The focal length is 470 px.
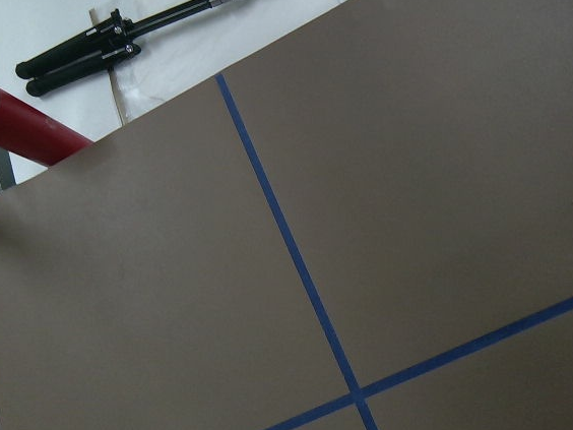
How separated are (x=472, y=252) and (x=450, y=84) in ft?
0.591

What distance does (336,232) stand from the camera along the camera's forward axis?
1.612 ft

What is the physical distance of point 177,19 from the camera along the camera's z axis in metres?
0.671

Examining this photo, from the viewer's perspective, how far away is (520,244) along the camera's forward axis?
43.5 cm

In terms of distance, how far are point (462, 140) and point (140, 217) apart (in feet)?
1.197

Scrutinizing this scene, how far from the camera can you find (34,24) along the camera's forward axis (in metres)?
0.745

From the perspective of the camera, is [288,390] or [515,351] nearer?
[515,351]

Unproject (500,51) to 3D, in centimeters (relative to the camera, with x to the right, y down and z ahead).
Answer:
(22.3, -17.1, 49.1)

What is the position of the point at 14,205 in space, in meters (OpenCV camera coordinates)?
(-0.343, -0.011, 0.603)

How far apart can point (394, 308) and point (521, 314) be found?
0.368 ft

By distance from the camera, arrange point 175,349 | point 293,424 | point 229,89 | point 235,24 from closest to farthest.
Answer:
1. point 293,424
2. point 175,349
3. point 229,89
4. point 235,24

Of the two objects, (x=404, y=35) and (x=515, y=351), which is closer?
(x=515, y=351)

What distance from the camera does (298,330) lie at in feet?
1.559

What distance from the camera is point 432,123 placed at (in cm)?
49.2

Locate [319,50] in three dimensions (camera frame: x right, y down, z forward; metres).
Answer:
(0.039, -0.192, 0.555)

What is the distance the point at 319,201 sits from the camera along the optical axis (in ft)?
1.658

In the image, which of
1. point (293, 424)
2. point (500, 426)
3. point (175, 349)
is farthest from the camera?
point (175, 349)

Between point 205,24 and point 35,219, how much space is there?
0.342m

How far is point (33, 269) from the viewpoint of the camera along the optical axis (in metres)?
0.580

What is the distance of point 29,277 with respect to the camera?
579 mm

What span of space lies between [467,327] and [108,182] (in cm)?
43.2

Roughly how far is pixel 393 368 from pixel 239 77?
1.226 feet

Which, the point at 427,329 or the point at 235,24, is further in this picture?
the point at 235,24
